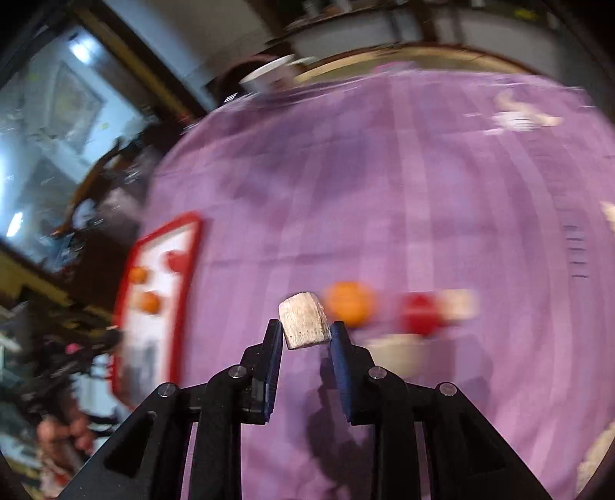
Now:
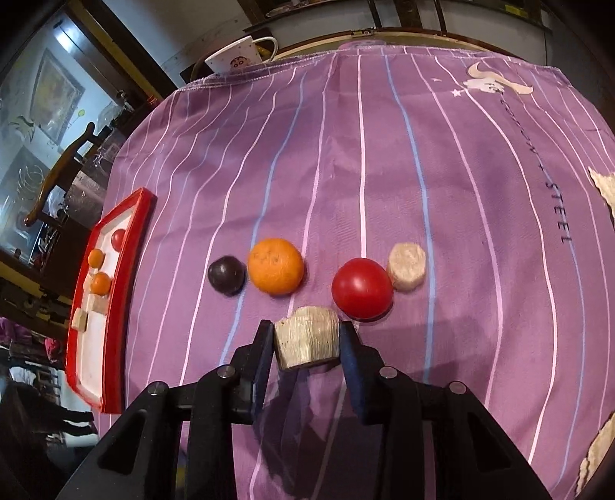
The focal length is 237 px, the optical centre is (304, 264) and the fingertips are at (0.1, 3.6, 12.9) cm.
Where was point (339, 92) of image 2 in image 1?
[393, 129]
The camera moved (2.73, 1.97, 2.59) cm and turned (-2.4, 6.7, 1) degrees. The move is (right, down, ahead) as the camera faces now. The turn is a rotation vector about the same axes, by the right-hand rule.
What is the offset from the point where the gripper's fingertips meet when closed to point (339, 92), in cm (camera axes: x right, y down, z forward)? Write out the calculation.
In image 1: (393, 129)
Lens distortion: too large to triangulate
Estimated depth ≈ 21.8 cm
Right of the camera ≈ 4.1 cm
Down from the camera ≈ -19.8 cm
Offset = (right, down, depth) − fingertips = (4.1, -19.8, 21.8) − (0.1, 3.6, 12.9) = (4.0, -23.4, 8.9) cm
Between the fingers? no
